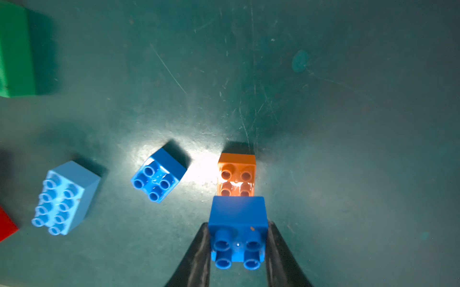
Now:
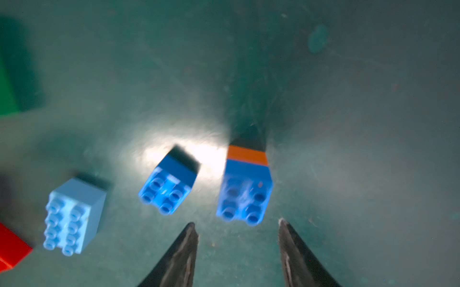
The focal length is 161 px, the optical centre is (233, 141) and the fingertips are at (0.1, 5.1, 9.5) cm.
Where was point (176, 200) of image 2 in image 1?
[165, 188]
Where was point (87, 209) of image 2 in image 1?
[80, 190]
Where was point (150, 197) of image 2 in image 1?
[141, 182]
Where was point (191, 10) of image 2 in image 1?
[198, 27]
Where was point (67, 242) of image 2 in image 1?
[56, 221]
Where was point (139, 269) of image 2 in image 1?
[119, 262]
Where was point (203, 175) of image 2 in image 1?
[193, 169]
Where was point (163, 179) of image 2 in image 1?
[155, 168]
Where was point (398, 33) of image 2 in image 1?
[364, 64]
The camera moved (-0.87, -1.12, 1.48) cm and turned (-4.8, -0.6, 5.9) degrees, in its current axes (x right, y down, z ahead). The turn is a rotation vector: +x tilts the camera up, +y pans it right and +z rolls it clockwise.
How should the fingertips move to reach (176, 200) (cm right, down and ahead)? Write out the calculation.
Match in image 1: (165, 188)
Lens distortion: small
With the camera's turn undone = (165, 188) rotated by (4.8, 0.6, -5.9) degrees = (173, 180)
Parallax in y = 180 - 200 = -20 px
Pixels from centre = 180 - 141 = 39 px
Depth = (focal length · move down - pixels from centre · move ahead) / parallax = (161 · (-1.12) - 39 · 1.48) / (-20) = (-180.32 - 57.72) / (-20) = -238.04 / (-20) = 11.9 cm
Right of the camera ≈ -4.2 cm
Down from the camera ≈ 4.1 cm
Offset = (right, down, depth) - fingertips = (-4.2, 4.1, 11.9) - (0.1, 5.1, 9.5) = (-4.3, -1.0, 2.4) cm
Between the fingers? no
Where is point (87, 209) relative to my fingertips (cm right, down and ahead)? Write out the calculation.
Match in image 1: (80, 190)
Lens distortion: small
With the camera's turn undone = (80, 190) rotated by (4.8, 0.6, -5.9) degrees = (92, 190)
Parallax in y = 190 - 209 = -19 px
Pixels from centre = 190 - 141 = 49 px
Depth = (focal length · move down - pixels from centre · move ahead) / parallax = (161 · (-1.12) - 49 · 1.48) / (-19) = (-180.32 - 72.52) / (-19) = -252.84 / (-19) = 13.3 cm
Right of the camera ≈ -12.1 cm
Down from the camera ≈ 5.3 cm
Offset = (right, down, depth) - fingertips = (-12.1, 5.3, 13.3) - (0.1, 5.1, 9.5) = (-12.2, 0.2, 3.8) cm
Between the fingers? no
